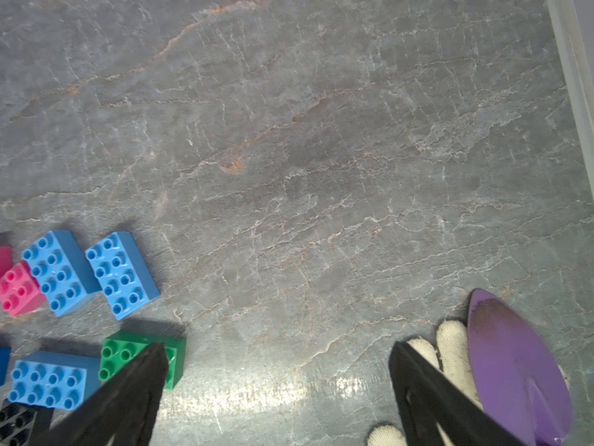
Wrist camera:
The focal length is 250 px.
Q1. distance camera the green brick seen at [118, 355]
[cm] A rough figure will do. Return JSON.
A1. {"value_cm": 21}

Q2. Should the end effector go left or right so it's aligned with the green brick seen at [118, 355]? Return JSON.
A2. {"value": "left"}

